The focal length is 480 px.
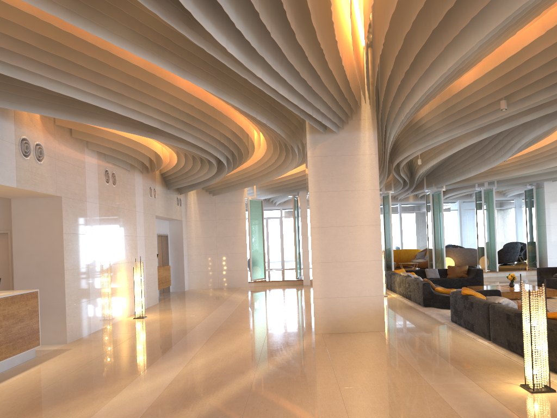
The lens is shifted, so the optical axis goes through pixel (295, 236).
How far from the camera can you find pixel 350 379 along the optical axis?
18.6 ft

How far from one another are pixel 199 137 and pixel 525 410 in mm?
6647

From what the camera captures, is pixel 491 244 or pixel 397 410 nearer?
pixel 397 410

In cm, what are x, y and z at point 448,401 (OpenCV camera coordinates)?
(151, 162, 476)

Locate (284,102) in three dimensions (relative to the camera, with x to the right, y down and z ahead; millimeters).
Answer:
(-150, -1826, 6565)

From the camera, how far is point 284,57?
5.77 m

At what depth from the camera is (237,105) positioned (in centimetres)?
657

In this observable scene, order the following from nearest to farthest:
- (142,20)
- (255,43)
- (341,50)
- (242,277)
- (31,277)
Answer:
1. (142,20)
2. (255,43)
3. (341,50)
4. (31,277)
5. (242,277)

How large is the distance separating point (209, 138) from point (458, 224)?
64.2ft

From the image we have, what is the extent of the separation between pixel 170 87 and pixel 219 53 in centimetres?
232

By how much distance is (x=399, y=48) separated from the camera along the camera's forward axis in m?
5.42

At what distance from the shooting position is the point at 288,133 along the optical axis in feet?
28.4

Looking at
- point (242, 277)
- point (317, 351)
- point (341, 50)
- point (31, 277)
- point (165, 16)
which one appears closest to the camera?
point (165, 16)

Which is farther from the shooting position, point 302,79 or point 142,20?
point 302,79

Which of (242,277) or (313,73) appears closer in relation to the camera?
(313,73)

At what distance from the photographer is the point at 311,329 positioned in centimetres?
895

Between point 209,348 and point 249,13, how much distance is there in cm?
501

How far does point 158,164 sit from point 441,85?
32.1 feet

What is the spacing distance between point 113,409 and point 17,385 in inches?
75.1

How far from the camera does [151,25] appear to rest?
15.3ft

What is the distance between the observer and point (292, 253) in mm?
25766

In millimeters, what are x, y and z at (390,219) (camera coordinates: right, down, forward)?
(3633, -659, 18431)

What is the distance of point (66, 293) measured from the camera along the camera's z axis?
28.1 ft
